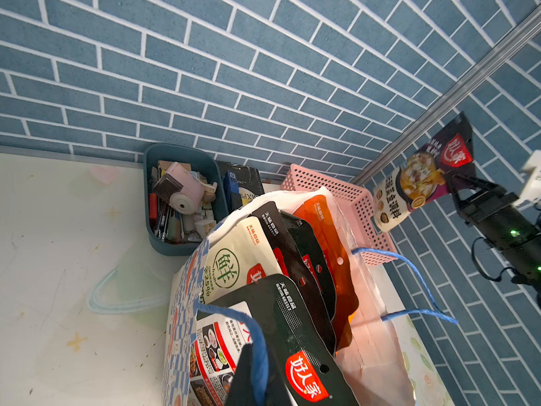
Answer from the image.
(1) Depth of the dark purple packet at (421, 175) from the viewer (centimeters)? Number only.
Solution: 52.5
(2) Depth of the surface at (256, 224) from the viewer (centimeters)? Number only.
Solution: 23.6
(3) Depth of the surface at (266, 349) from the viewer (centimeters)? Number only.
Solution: 8.4
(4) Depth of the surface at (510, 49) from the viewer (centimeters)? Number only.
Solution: 60.1
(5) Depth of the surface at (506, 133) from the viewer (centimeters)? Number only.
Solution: 61.5
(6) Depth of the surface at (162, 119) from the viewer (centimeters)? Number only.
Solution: 48.0
